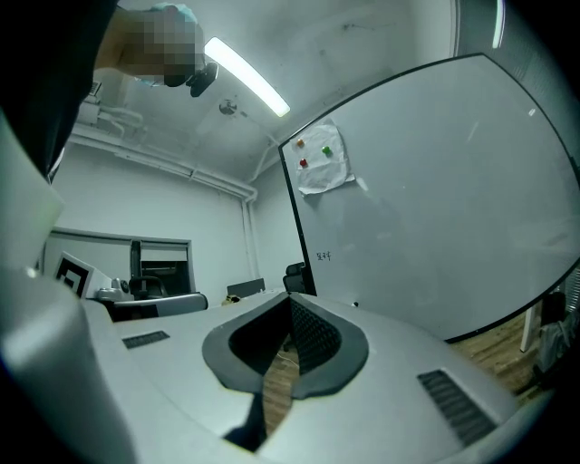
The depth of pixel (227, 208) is 8.6 feet.
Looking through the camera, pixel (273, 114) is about 6.6 feet away.
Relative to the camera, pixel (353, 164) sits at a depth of 1.3 feet.
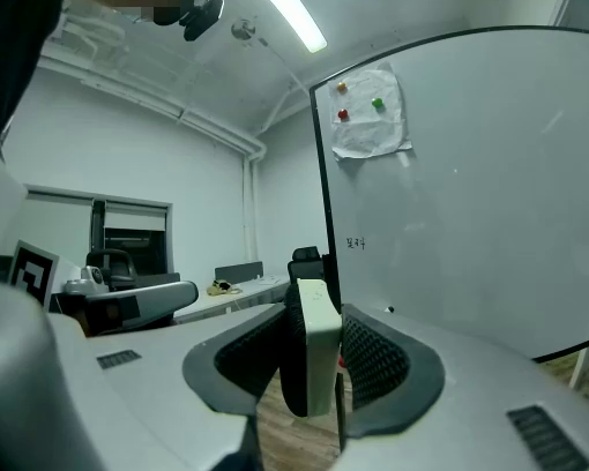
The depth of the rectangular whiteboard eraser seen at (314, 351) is 0.3 feet.
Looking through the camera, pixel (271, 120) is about 8.0 feet away.
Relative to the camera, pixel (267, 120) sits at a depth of 8.2 feet.
